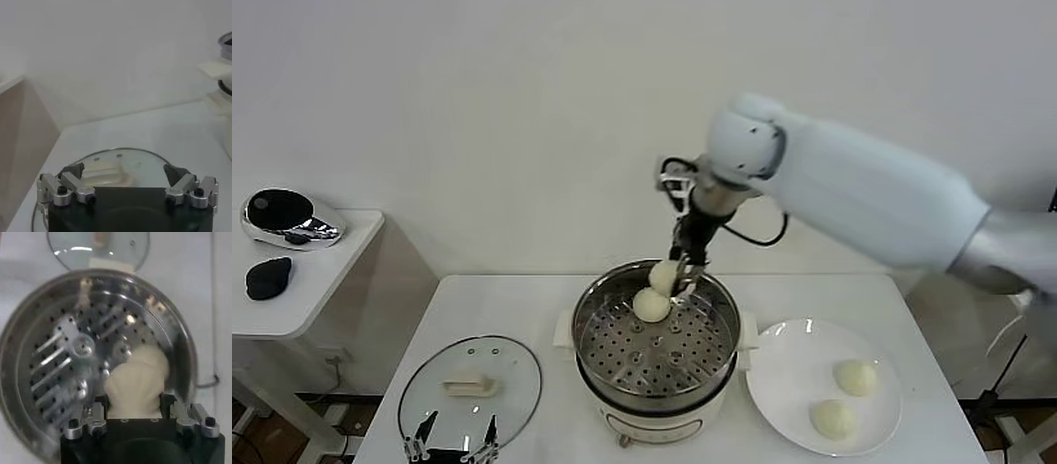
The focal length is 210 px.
Depth estimate for the spot at pixel column 150, row 272, please. Measure in centimetres. Tell me briefly.

Somewhere near 57.8 cm.

Find the distance between the spot at pixel column 73, row 393 and the camera. Measure in centimetres. Tell me briefly.

Around 35.8 cm.

Tell me the distance from the viewpoint to the perforated tray at column 48, row 351. Measure in centimetres. Tell me briefly.

Approximately 36.5 cm.

What's the range from the camera to the spot at pixel column 95, row 360, in centimetres? Tell me briefly.

37.2 cm from the camera.

Could you estimate how far the spot at pixel column 183, row 392 is from the camera, in centimetres? Tell me briefly.

Depth: 32.0 cm.

